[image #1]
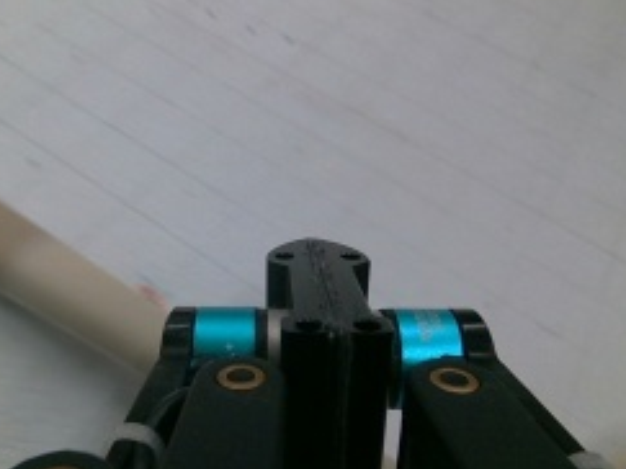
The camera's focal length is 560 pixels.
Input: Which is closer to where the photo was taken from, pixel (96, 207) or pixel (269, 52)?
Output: pixel (96, 207)
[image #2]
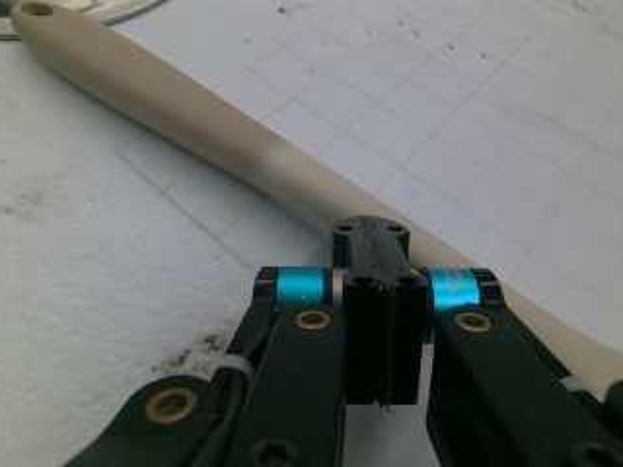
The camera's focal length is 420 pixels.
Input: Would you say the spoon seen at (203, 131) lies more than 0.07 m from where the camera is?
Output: yes
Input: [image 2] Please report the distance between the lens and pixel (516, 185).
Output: 0.138 m
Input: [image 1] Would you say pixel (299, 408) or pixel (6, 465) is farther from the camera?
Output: pixel (6, 465)
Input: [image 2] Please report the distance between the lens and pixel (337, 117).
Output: 0.150 m
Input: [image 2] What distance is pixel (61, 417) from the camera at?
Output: 0.094 m
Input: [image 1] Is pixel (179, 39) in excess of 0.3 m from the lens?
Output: no
